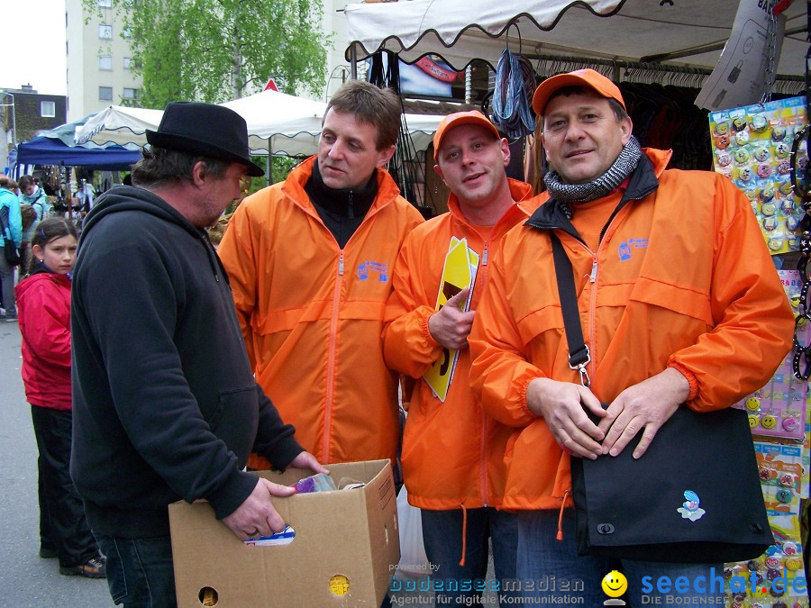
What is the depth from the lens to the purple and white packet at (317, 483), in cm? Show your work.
Edge pixels: (292, 485), (334, 482)
Physical size across the line of sight ≈ 12.7 cm
Apparent size = sqrt((334 - 292)^2 + (485 - 482)^2) = 42 px
Focal length ≈ 690 px
Depth = focal length * physical size / apparent size = 690 * 12.7 / 42 = 208.6 cm
